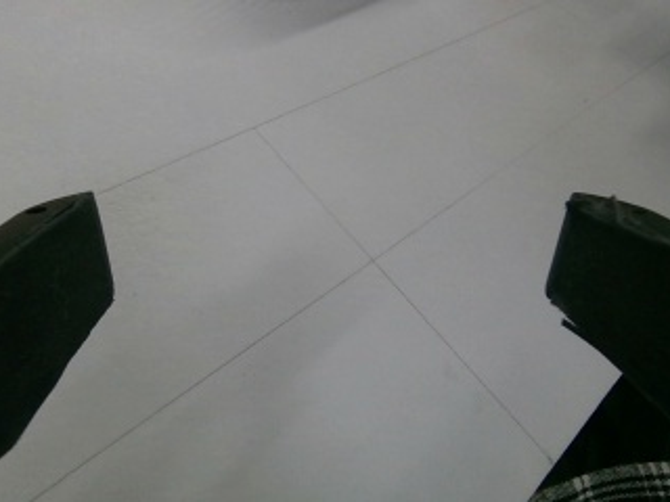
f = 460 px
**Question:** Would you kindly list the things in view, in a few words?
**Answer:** Two dark gripper fingers, pale lined surface, plaid fabric

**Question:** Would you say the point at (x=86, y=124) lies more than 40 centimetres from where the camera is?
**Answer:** no

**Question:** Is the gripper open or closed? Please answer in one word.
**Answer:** Open

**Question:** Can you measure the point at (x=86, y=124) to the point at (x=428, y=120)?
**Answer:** around 18.4 centimetres

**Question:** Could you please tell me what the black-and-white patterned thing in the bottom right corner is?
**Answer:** Plaid fabric

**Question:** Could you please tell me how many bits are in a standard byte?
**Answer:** Eight bits

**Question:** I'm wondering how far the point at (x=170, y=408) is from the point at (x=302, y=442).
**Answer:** around 4.8 centimetres

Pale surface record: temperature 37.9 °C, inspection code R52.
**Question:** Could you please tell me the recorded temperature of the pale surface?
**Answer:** 37.9 °C

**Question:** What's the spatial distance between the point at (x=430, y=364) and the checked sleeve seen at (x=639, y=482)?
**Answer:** around 8.9 centimetres

